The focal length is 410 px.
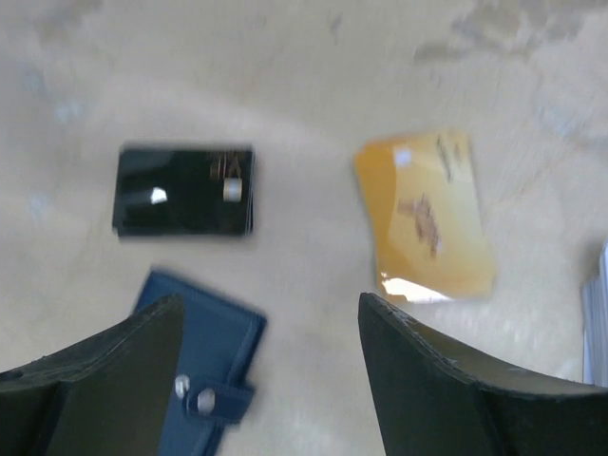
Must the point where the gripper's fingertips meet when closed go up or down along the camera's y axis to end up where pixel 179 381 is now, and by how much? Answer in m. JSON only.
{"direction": "down", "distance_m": 0.058}

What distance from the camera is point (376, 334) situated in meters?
0.122

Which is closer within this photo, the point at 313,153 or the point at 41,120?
the point at 313,153

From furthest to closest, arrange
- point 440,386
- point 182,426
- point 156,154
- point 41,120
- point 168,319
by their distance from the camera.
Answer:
point 41,120 > point 156,154 > point 182,426 > point 168,319 > point 440,386

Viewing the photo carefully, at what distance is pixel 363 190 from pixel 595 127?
0.429ft

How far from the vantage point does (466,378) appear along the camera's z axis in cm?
7.5

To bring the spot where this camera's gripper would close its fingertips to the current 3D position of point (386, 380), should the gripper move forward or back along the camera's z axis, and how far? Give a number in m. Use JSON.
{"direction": "back", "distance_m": 0.037}

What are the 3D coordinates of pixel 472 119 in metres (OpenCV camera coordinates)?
(0.096, -0.063, 0.245)

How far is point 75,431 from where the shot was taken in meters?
0.065

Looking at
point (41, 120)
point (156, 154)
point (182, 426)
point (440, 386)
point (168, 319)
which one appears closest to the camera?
point (440, 386)

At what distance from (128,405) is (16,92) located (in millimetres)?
296

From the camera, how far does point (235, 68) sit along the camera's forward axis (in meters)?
0.267

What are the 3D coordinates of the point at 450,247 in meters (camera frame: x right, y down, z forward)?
(0.077, 0.010, 0.224)

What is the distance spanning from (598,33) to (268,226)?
216mm

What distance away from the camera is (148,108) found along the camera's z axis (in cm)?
27.0

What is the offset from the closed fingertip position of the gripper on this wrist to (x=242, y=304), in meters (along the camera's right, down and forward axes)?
(-0.024, 0.017, 0.097)

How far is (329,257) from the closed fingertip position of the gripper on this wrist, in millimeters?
100

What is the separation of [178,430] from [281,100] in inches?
8.10

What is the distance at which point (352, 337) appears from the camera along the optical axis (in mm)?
235

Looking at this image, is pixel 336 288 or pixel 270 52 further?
pixel 270 52

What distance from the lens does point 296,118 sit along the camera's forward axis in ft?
0.844

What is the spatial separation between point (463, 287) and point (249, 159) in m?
0.138

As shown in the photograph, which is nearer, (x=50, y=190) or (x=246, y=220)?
(x=246, y=220)

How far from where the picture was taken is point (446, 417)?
73 mm

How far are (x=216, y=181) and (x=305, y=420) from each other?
147 mm

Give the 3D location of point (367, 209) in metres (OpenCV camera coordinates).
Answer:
(0.034, -0.010, 0.233)

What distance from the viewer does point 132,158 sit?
10.01 inches
